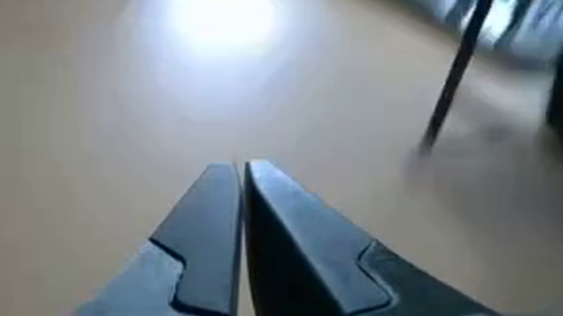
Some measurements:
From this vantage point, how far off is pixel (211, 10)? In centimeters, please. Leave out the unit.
56
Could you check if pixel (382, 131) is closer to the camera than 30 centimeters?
No.
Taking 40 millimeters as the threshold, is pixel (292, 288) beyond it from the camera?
Yes.
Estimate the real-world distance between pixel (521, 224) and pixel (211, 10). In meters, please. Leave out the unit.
0.31
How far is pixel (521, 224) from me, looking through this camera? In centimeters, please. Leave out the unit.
40
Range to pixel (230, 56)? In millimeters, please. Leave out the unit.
490
